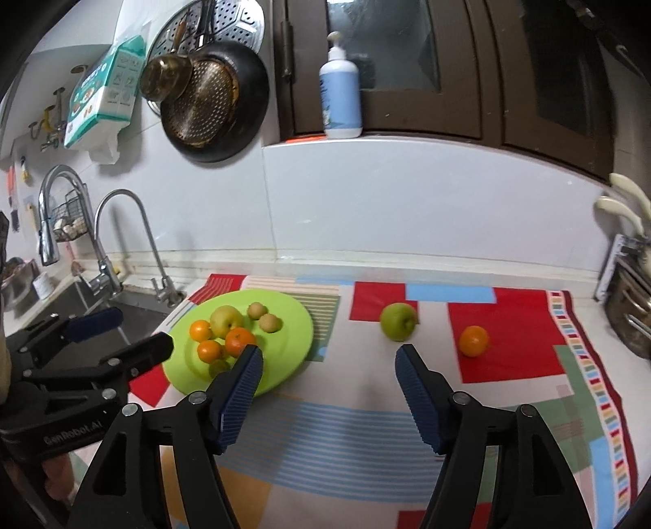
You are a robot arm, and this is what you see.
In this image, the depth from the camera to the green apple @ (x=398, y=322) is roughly 302 mm.
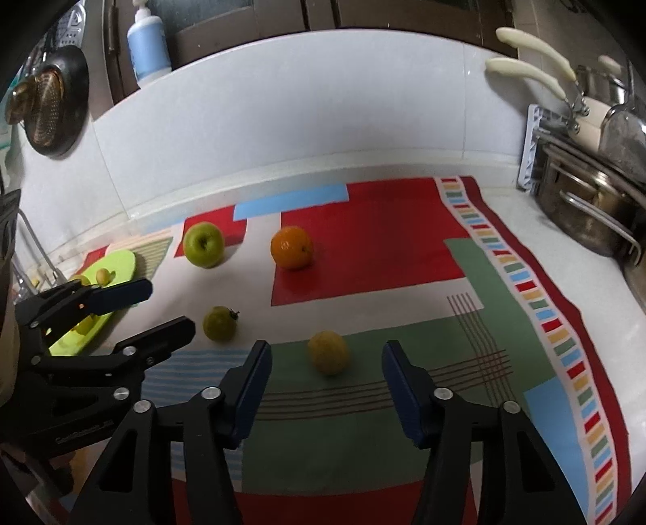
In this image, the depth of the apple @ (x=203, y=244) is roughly 240 mm.
